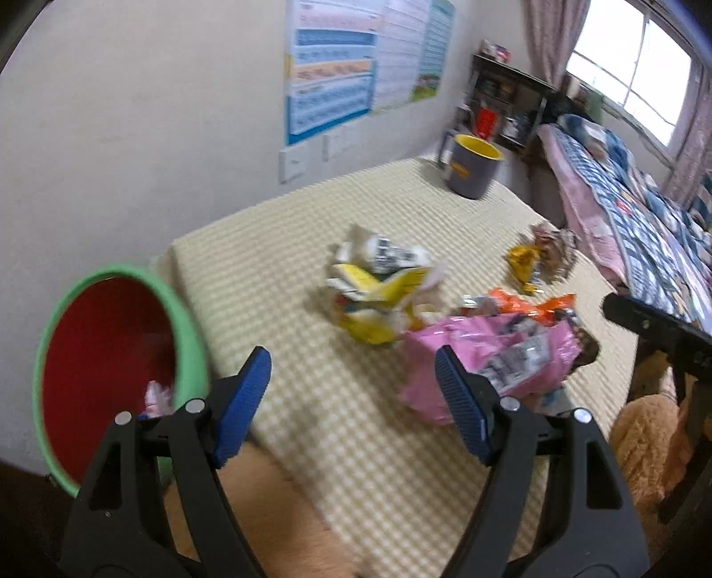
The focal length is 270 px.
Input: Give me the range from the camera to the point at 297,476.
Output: 15.4 cm.
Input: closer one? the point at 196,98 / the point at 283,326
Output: The point at 283,326.
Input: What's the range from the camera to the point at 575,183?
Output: 65.1 cm.
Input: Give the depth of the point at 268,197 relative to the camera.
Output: 62.1 cm.
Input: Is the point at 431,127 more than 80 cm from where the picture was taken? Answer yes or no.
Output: Yes.
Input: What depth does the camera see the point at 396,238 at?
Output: 32.6 cm.
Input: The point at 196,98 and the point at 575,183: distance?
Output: 105.0 cm.
